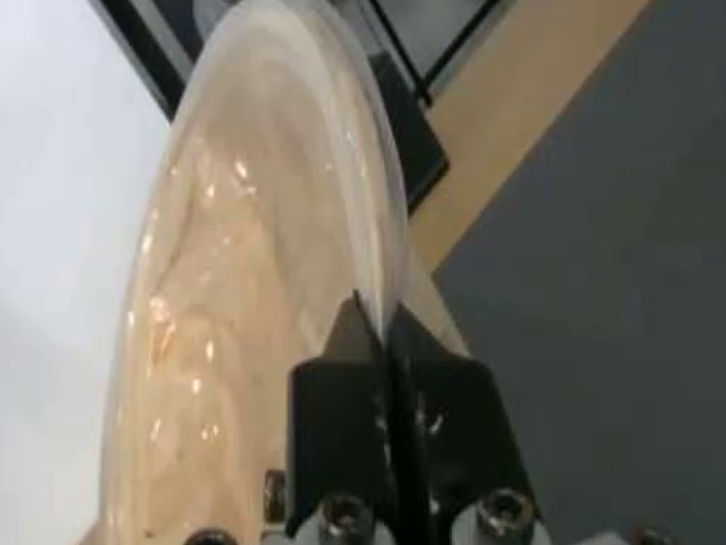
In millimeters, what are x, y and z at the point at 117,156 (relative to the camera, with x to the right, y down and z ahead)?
(-236, -84, 655)

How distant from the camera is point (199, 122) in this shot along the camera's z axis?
21.3cm

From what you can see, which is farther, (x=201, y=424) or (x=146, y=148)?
(x=146, y=148)

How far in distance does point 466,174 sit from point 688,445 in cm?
32.0

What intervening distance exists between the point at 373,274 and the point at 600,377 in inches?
8.03

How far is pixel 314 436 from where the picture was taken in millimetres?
107

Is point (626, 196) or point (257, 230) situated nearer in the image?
point (257, 230)

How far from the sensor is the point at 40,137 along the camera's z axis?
632mm

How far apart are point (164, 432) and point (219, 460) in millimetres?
22

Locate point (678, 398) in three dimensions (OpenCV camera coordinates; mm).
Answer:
(122, 37, 274)

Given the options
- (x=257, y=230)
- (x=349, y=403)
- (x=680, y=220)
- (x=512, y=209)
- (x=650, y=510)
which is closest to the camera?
(x=349, y=403)

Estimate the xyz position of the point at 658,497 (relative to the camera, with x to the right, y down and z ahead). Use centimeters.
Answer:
(10.6, 6.1, 25.1)

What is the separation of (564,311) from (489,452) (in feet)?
0.869

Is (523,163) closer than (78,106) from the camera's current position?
Yes

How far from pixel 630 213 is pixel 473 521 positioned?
0.307 meters

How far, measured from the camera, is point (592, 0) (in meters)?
0.609

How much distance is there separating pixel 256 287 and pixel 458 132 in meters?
0.459

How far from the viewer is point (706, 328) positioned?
288 millimetres

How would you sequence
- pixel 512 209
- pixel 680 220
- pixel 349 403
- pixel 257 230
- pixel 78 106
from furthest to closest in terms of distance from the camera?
pixel 78 106 → pixel 512 209 → pixel 680 220 → pixel 257 230 → pixel 349 403

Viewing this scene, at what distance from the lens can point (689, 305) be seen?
302 millimetres

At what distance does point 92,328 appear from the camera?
2.158 ft

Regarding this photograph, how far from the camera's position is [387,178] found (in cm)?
14.5

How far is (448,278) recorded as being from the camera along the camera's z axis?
1.539 feet
